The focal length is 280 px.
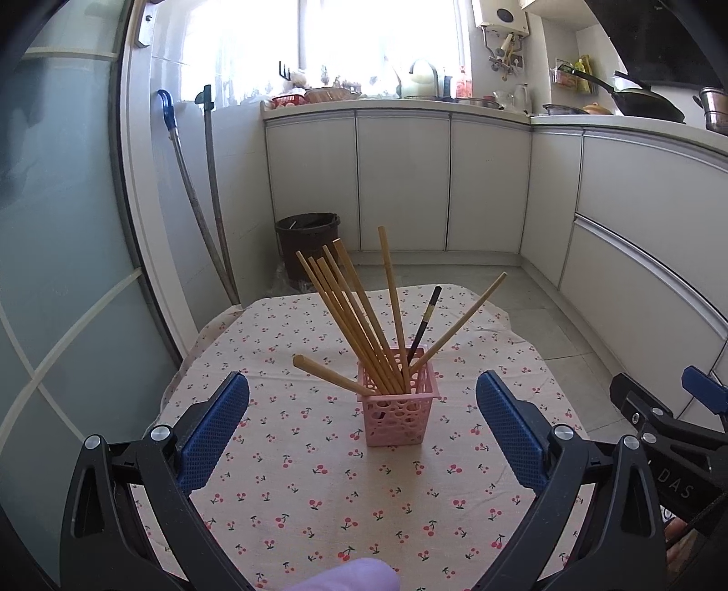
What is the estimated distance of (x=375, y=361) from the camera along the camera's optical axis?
0.929 ft

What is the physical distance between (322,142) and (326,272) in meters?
1.006

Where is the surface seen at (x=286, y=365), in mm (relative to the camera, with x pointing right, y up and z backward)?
(-123, -108, -426)

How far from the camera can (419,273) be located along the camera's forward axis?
127.9 cm

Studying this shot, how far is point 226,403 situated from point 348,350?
360 millimetres

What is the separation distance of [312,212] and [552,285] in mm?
1103

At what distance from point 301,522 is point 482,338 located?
1.291ft

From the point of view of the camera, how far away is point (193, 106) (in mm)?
518

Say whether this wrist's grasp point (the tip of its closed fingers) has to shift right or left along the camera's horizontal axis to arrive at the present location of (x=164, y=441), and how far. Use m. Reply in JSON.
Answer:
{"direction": "left", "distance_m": 0.058}

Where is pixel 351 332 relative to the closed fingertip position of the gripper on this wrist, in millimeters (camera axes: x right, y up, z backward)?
(-12, 0, -148)

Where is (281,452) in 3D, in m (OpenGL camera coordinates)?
(-0.099, -0.187, -0.291)

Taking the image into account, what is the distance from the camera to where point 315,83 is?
134.0cm

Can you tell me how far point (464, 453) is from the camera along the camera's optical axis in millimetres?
279

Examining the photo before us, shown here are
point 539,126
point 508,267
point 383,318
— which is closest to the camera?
point 383,318

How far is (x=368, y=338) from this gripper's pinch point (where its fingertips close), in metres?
0.151

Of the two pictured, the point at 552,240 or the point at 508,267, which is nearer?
the point at 552,240

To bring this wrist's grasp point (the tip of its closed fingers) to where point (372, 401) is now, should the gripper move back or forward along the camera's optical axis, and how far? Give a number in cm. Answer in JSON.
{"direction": "forward", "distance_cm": 11.5}

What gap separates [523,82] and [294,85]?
1424 mm

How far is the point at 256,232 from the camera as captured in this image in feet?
3.440

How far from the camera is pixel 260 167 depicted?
103.4cm

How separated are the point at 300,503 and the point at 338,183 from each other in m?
1.149

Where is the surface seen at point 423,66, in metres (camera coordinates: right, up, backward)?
(0.323, 1.251, -1.115)

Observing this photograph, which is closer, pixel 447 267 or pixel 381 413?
pixel 381 413

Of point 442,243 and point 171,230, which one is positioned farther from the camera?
point 442,243

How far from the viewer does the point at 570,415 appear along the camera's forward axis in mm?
293

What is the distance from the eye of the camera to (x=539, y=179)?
0.974 meters

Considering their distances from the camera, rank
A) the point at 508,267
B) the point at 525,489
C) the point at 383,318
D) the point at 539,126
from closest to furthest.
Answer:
the point at 525,489 → the point at 383,318 → the point at 539,126 → the point at 508,267
